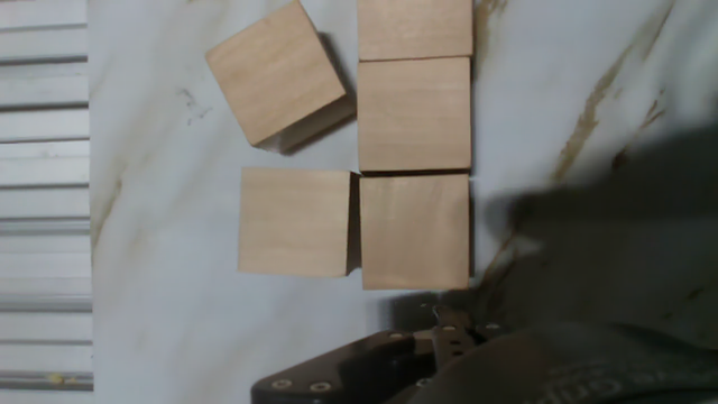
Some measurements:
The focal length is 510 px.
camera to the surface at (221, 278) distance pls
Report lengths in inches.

Its depth is about 11.1 in.

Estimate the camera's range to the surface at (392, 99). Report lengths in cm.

I'd estimate 22.3 cm.

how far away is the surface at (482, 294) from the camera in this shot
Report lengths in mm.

Approximately 266 mm.

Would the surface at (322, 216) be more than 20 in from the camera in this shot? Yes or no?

No.

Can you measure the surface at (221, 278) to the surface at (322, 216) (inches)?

Somewhere around 3.5 in.

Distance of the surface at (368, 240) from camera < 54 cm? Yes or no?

Yes.

